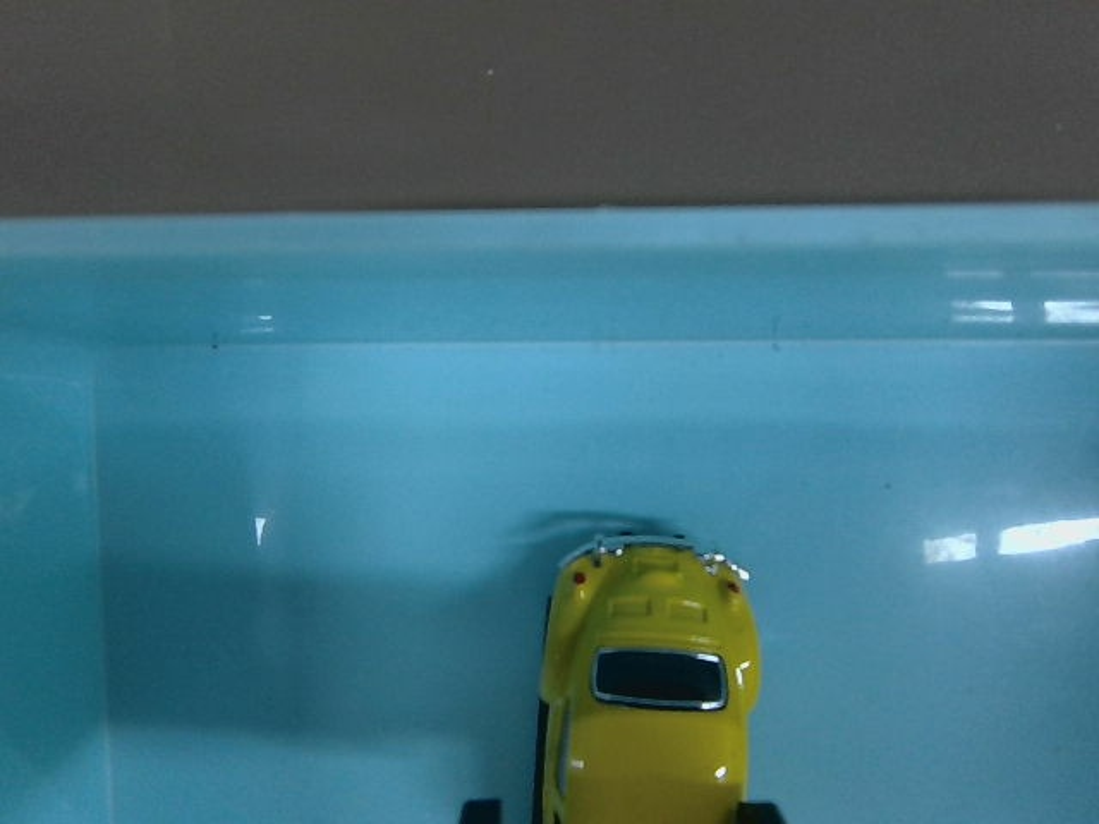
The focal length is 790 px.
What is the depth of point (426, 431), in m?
0.187
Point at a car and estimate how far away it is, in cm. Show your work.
Pixel: (649, 644)
Endpoints: (541, 678), (759, 678)
Size in pixels = 759 − 541 = 218 px
Physical size ≈ 4.4 cm
Distance = focal length × physical size ÷ size in pixels = 790 × 4.4 ÷ 218 = 15.9 cm
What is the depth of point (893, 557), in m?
0.183
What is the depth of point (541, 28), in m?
0.185
